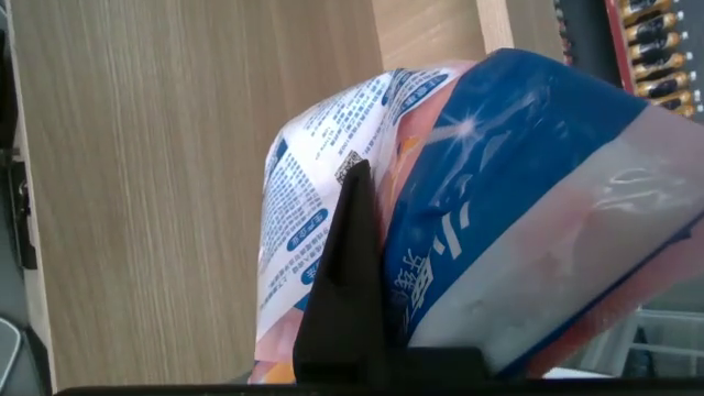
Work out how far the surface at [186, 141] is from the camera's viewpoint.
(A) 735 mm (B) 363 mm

(B) 363 mm

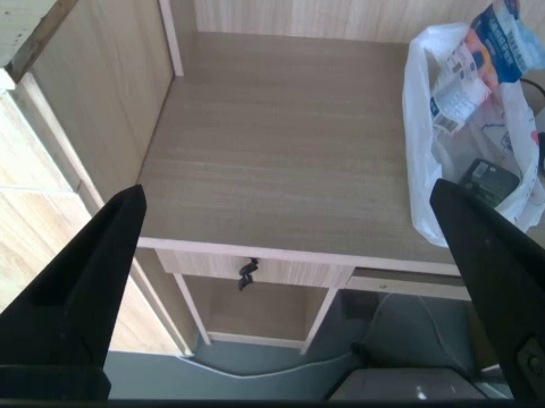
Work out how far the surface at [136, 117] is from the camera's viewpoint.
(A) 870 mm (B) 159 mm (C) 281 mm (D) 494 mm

(D) 494 mm

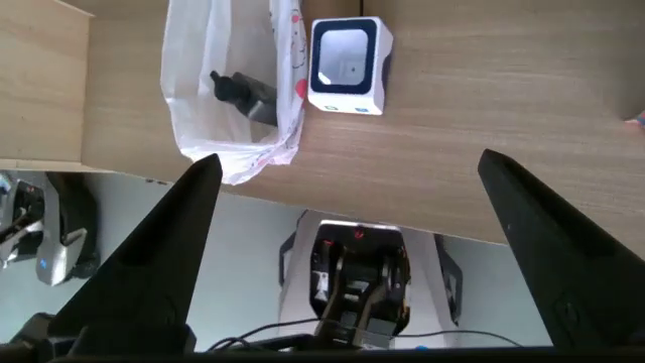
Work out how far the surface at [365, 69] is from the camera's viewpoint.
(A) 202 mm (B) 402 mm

(B) 402 mm

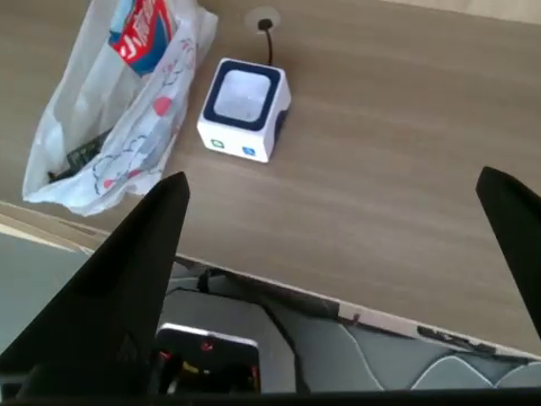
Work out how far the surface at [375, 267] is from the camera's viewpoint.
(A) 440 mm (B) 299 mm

(A) 440 mm

